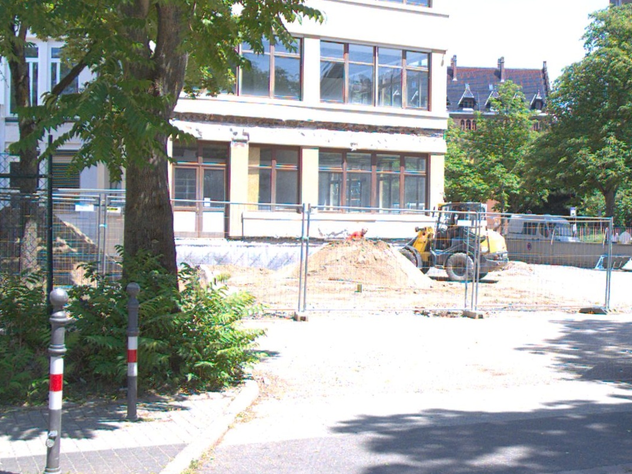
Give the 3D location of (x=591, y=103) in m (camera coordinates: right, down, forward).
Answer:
(14.68, -6.79, 49.38)

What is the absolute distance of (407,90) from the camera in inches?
1697

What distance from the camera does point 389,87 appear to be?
44745 mm

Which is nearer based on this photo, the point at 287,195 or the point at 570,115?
the point at 287,195

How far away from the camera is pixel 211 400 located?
28.0ft

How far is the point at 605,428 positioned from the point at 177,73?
17.7ft

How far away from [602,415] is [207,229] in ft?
96.5

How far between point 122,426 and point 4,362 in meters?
2.06

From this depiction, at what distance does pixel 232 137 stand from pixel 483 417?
96.6 feet

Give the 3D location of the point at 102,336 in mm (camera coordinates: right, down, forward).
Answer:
(-1901, 853, 8796)

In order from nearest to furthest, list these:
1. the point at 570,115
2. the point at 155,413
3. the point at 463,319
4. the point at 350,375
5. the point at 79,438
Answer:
the point at 79,438
the point at 155,413
the point at 350,375
the point at 463,319
the point at 570,115

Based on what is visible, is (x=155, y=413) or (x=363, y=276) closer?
(x=155, y=413)

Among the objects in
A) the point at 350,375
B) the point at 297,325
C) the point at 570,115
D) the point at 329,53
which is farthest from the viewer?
the point at 570,115

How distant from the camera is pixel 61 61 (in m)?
21.8

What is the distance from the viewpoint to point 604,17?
47.3 meters

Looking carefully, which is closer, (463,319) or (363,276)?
(463,319)

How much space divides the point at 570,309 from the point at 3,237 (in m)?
13.0

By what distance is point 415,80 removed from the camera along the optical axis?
42.4m

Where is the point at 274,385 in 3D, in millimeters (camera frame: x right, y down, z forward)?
(-410, 1408, 9598)

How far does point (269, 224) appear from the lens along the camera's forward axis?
122 feet

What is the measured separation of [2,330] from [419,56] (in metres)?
34.1

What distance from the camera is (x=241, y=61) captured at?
8.20 metres

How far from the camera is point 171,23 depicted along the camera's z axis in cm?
977
